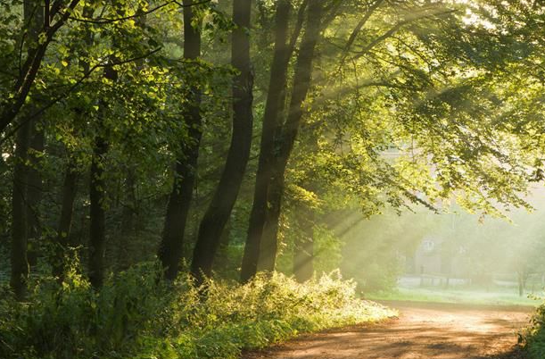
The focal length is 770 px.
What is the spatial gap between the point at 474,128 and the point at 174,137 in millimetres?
14759

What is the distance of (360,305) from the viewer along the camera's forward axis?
25.5m

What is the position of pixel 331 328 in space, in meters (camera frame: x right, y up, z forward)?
(1.49, -3.77, 19.47)

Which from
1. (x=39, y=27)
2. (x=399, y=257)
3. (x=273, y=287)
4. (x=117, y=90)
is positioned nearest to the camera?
(x=117, y=90)

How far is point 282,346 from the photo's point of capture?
14.5 metres

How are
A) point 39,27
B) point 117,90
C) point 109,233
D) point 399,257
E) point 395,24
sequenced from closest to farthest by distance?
point 117,90
point 39,27
point 395,24
point 109,233
point 399,257

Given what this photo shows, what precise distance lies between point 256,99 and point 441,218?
176 feet

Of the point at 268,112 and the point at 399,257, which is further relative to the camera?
the point at 399,257

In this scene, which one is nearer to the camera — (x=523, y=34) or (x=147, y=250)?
(x=523, y=34)

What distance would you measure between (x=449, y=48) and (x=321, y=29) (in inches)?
134

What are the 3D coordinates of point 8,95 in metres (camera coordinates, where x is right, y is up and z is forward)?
(-3.36, 1.07, 9.83)

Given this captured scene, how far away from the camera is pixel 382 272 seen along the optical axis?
62176 mm

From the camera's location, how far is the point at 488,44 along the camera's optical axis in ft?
64.0

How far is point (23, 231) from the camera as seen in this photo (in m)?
13.2

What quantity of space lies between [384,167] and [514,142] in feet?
13.6

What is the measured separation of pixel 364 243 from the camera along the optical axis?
56262 millimetres

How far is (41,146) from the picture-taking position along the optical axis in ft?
62.1

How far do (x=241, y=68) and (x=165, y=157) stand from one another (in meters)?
7.45

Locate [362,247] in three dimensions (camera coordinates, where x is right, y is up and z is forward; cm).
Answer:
(663, -502, 5651)

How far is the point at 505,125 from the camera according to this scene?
2176 centimetres

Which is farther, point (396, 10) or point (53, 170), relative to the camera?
point (396, 10)

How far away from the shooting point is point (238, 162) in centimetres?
1787

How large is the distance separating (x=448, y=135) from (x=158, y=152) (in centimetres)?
1416
